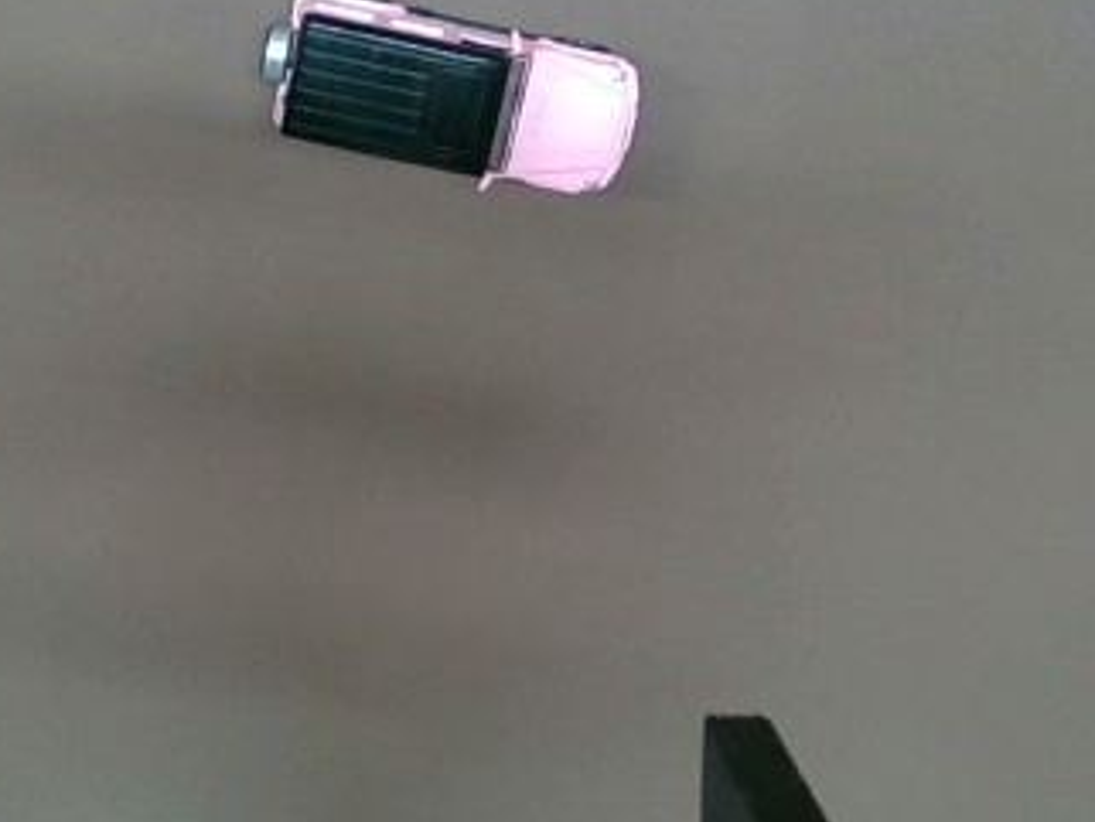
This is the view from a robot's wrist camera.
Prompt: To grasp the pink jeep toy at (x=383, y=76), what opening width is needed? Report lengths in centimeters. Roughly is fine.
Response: 5 cm

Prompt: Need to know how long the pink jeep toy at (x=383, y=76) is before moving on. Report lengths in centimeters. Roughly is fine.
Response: 13 cm

